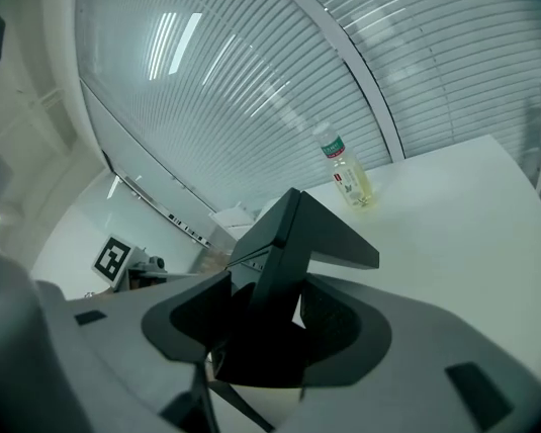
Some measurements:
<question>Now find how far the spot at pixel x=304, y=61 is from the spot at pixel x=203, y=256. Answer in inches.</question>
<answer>131.5 inches</answer>
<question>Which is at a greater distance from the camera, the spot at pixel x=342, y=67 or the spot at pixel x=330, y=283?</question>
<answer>The spot at pixel x=342, y=67</answer>
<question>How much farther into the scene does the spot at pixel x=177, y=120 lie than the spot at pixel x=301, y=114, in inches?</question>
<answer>6.6 inches</answer>
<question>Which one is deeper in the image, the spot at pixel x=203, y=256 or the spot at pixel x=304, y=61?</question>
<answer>The spot at pixel x=203, y=256</answer>
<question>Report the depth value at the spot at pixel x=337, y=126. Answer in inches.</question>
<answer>14.0 inches</answer>
